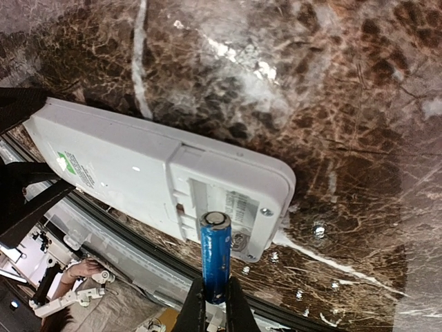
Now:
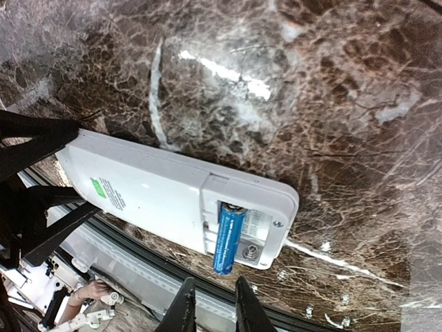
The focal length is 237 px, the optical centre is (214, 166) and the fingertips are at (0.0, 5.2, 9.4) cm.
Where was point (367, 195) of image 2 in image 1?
[393, 201]
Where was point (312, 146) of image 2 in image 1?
[337, 137]
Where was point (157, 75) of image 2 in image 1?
[141, 36]
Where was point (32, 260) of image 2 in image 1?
[6, 242]
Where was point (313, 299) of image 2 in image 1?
[310, 299]
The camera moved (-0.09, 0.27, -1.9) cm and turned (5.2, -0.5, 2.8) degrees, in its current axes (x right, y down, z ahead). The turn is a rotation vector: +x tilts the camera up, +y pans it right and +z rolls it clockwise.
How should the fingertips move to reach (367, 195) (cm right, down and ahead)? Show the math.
Same point in image 1: (393, 201)
Lens distortion: too large to triangulate
Estimated depth ≈ 7.6 cm
Right of the camera ≈ 5.8 cm
Down from the camera ≈ 1.1 cm
Offset = (right, down, depth) - fingertips = (5.8, 1.1, 7.6) - (0.0, 5.2, 9.4) = (5.8, -4.1, -1.8) cm
Is that point where the fingertips would close? no
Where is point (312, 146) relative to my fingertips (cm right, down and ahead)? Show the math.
Same point in image 1: (337, 137)
Lens distortion: too large to triangulate
Estimated depth ≈ 7.4 cm
Right of the camera ≈ 3.2 cm
Down from the camera ≈ -0.7 cm
Offset = (right, down, depth) - fingertips = (3.2, -0.7, 7.4) - (0.0, 5.2, 9.4) = (3.2, -5.9, -2.0) cm
Is that point where the fingertips would close? no
